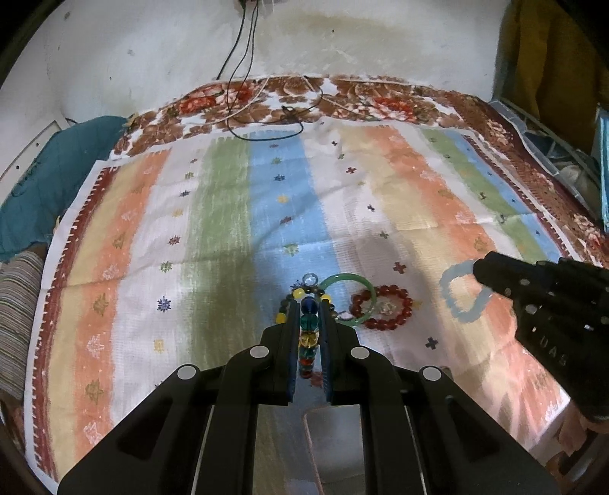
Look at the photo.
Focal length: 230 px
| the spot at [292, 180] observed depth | 42.5 cm. |
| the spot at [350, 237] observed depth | 34.1 cm. |
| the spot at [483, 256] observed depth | 32.8 cm. |
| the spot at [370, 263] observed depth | 31.6 cm. |
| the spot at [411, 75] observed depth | 71.9 cm. |
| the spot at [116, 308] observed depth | 25.3 cm. |
